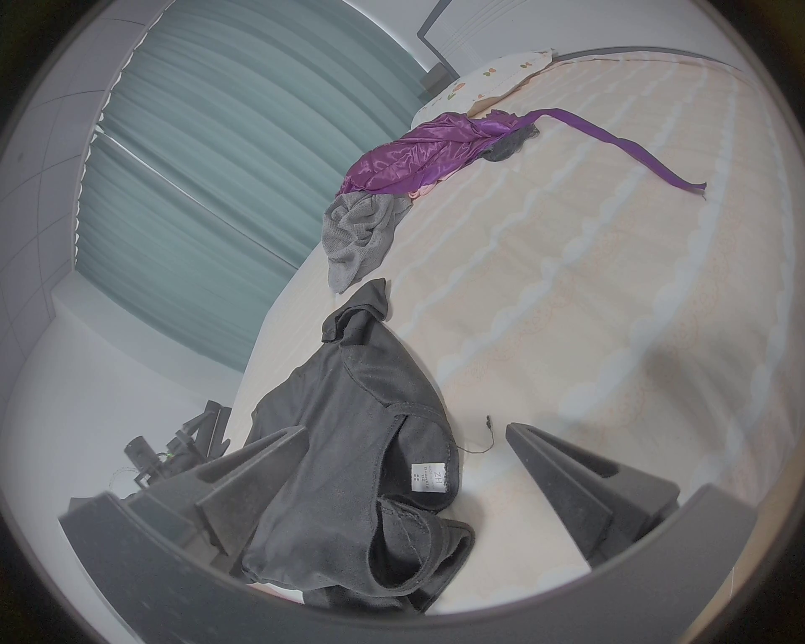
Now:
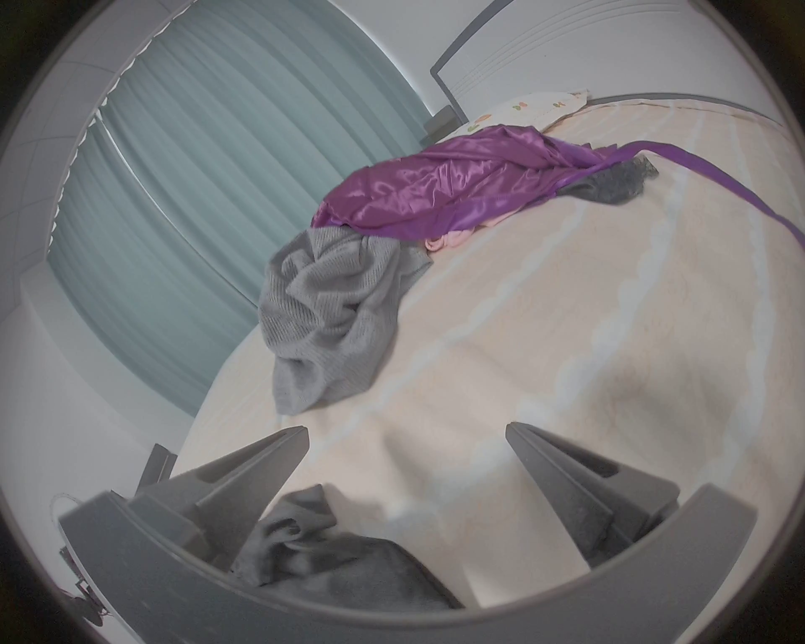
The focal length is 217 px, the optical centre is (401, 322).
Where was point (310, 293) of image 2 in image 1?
[350, 225]
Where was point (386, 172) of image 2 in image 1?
[382, 155]
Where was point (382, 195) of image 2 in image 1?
[381, 170]
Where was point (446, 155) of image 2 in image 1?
[416, 140]
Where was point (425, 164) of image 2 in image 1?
[404, 146]
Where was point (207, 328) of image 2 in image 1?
[244, 289]
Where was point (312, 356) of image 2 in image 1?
[354, 249]
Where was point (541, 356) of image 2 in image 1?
[439, 232]
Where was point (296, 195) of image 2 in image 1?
[310, 160]
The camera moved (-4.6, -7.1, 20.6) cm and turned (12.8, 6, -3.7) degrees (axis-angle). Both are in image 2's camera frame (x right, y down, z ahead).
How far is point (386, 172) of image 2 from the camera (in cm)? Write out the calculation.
Same point in image 1: (382, 155)
Lens distortion: too large to triangulate
Estimated depth ≈ 24.2 cm
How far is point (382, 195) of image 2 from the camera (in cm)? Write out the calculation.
Same point in image 1: (381, 170)
Lens distortion: too large to triangulate
Estimated depth ≈ 23.4 cm
